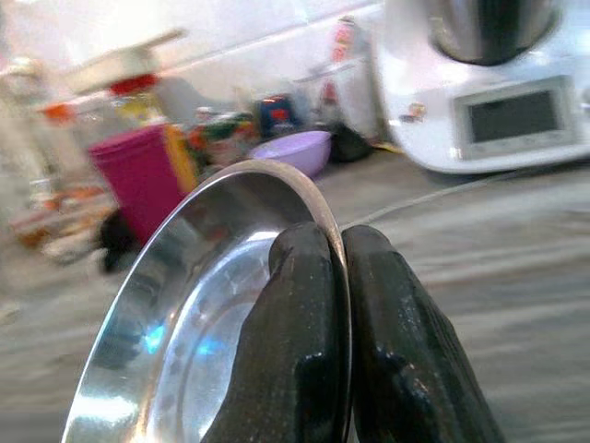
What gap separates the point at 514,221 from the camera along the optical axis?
1.119 feet

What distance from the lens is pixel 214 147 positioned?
0.686 m

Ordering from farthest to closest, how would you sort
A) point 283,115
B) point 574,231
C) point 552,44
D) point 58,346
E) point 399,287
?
point 283,115, point 552,44, point 58,346, point 574,231, point 399,287

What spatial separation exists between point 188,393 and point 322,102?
1.967 feet

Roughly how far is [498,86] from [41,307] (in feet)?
1.972

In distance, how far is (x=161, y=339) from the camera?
195 millimetres

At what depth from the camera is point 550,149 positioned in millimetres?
392

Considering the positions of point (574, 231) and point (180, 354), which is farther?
point (574, 231)

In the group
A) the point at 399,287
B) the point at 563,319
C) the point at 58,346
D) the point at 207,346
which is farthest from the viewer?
the point at 58,346

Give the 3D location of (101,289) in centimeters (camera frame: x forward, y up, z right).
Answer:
(45.4, -8.8, -23.5)

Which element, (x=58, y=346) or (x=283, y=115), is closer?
(x=58, y=346)

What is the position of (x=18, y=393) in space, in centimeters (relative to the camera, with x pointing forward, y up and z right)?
(31.0, -14.6, -22.8)

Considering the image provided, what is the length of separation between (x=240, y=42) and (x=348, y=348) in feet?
2.580

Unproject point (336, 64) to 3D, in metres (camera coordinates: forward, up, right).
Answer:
(0.663, 0.269, 0.074)

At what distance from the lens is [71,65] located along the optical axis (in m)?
0.866

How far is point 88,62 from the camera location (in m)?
0.751

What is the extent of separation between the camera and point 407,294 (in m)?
0.068

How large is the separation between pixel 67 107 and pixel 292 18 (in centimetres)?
56.6

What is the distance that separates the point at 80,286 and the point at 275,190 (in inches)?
17.19

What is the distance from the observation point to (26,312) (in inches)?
17.84

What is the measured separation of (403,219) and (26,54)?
96.7cm

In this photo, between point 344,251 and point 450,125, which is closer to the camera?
point 344,251

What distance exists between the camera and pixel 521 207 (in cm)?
36.1
